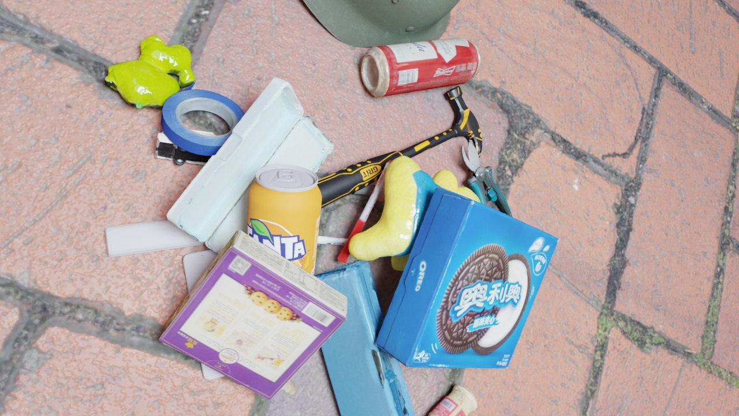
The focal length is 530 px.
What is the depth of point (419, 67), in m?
0.713
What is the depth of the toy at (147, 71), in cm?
61.0
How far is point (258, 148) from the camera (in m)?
0.588
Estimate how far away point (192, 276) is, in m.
0.611
